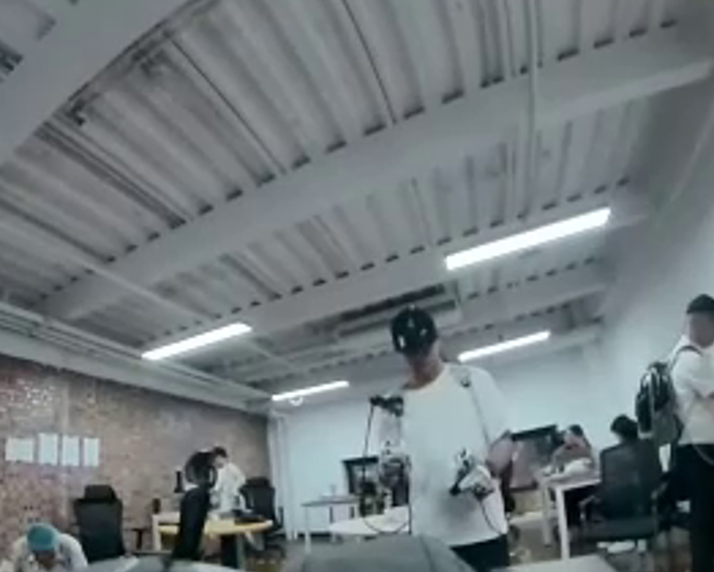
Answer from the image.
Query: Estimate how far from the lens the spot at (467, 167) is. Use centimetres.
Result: 328.0 centimetres
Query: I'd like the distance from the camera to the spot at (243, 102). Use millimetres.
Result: 2198 millimetres
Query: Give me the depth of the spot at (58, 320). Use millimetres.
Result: 3059 millimetres
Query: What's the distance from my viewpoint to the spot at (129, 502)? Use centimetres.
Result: 367.1 centimetres
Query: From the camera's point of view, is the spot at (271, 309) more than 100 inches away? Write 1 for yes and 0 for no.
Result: 1
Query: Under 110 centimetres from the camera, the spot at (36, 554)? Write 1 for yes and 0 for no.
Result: 0
